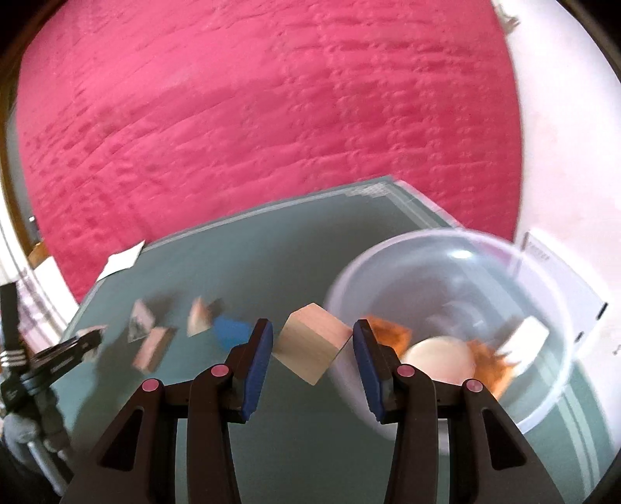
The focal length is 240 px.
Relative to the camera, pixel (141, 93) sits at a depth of 33.9 centimetres.
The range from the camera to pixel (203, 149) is 44.6 centimetres.
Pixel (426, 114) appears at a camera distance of 42.8 centimetres.
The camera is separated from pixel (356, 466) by 11.4 centimetres.
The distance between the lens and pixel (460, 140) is 45.9 centimetres.
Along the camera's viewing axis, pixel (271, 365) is 19.7 centimetres out.
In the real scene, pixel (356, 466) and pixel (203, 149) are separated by 57.3 centimetres, point to point.
